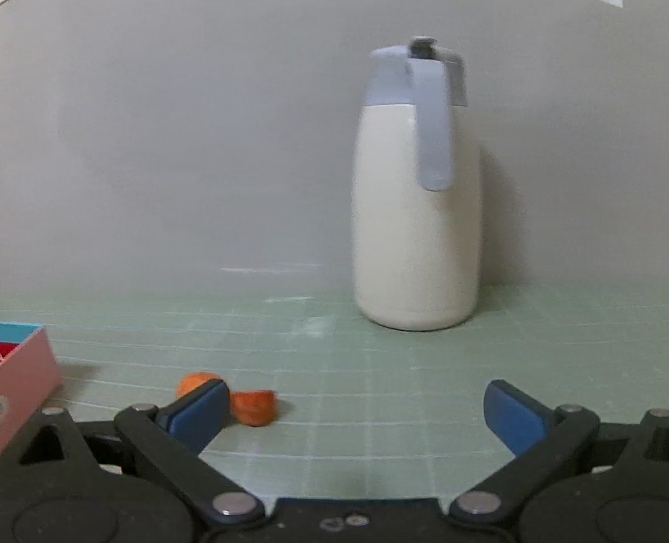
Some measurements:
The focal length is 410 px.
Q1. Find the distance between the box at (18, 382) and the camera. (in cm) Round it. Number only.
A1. 25

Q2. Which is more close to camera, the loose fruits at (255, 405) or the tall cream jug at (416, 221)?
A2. loose fruits

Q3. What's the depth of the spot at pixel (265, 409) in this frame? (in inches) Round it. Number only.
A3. 10

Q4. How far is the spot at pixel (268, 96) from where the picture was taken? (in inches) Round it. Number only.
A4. 18

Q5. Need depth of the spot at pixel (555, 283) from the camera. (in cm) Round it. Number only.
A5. 48

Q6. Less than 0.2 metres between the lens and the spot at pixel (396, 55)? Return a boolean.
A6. false

